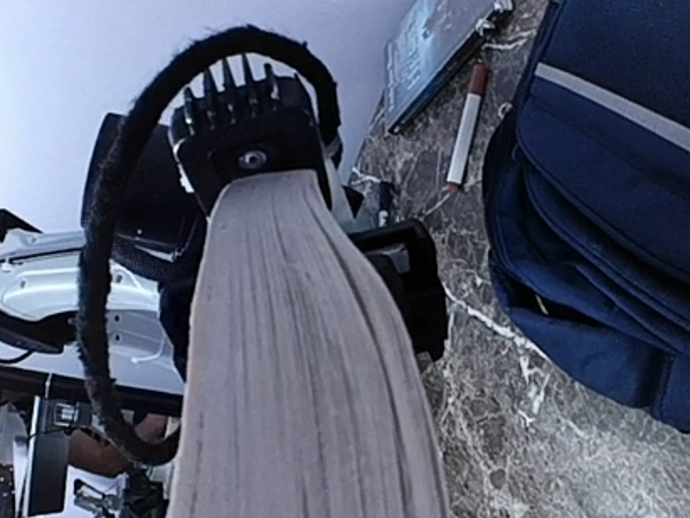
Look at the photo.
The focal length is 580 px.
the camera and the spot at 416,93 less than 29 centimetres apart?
no
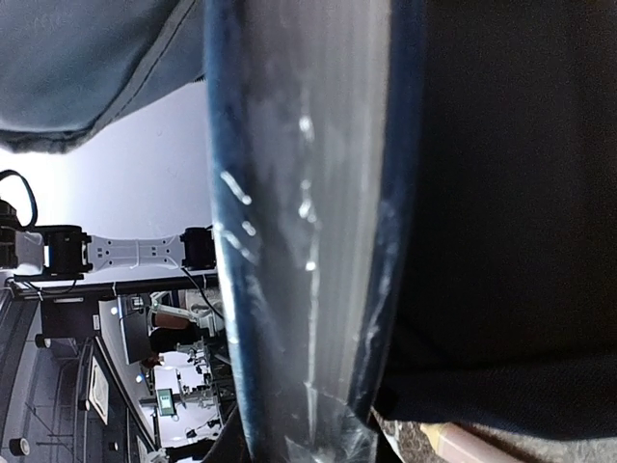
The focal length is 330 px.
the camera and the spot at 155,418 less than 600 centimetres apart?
yes
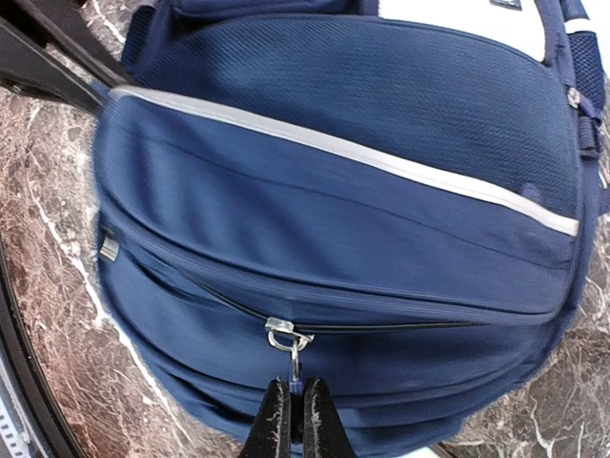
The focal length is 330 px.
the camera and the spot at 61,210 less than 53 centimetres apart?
yes
